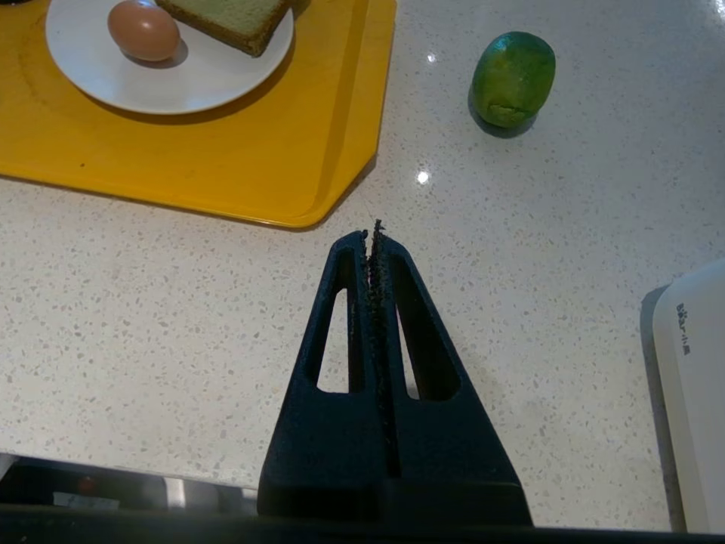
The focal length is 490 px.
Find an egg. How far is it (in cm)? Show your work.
Location: (145, 32)
Opposite edges: (109, 30), (178, 30)
Size in the image = 178 - 109 = 69 px
True size: about 5.0 cm
Distance = focal length * true size / size in the image = 490 * 5.0 / 69 = 35.5 cm
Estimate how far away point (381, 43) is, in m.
0.33
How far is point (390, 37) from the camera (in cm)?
33.5
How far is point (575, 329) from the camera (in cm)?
29.9
